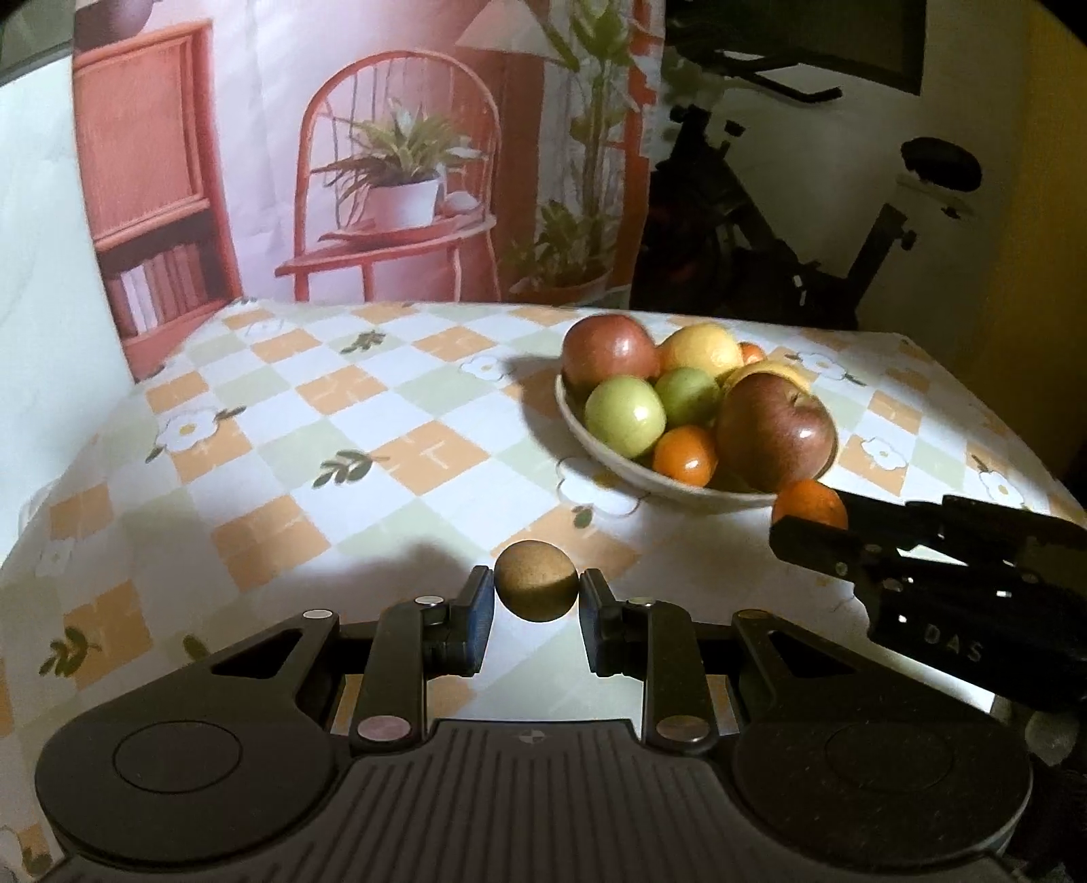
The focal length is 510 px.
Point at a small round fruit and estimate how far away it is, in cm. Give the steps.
Pixel: (685, 455)
Edge pixels: (657, 442), (717, 464)
Size in the image = √((717 − 657)² + (464 − 442)²) = 64 px
Physical size ≈ 3.6 cm
Distance = focal length × physical size ÷ size in the image = 510 × 3.6 ÷ 64 = 28.7 cm
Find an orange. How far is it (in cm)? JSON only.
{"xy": [813, 501], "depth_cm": 19.0}
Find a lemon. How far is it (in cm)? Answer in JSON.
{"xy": [707, 348], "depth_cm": 32.6}
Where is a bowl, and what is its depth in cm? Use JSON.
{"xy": [726, 494], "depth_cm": 25.8}
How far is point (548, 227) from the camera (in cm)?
107.4
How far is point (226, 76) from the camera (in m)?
0.46
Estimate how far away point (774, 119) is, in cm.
114.2
